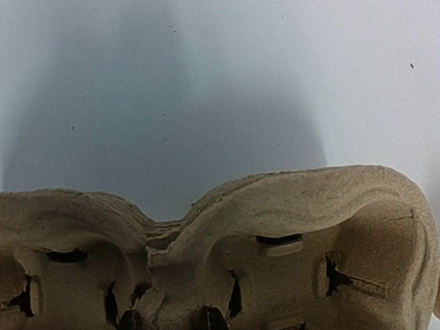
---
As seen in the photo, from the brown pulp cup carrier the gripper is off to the left.
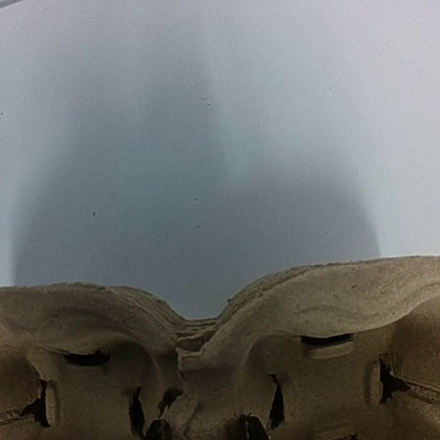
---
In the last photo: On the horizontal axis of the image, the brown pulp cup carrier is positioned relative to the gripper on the right.
